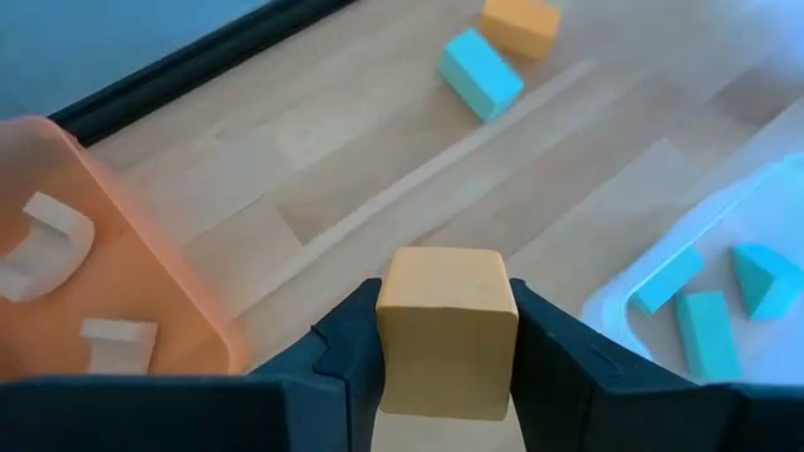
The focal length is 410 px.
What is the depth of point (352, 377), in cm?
6.4
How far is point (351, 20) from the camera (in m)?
0.340
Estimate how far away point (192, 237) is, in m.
0.285
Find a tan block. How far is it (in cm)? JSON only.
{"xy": [447, 315], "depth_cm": 8.2}
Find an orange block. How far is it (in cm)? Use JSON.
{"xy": [520, 23], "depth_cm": 32.2}
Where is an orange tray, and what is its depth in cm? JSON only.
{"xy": [132, 283], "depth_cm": 27.4}
